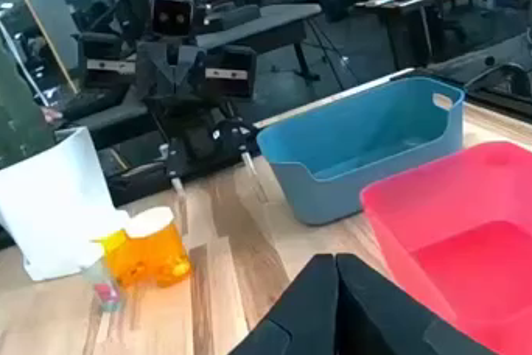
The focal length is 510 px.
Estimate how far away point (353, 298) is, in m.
0.083
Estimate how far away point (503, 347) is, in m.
0.244
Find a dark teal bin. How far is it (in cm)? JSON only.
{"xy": [377, 133], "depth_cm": 61.3}
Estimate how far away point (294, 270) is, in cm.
44.8
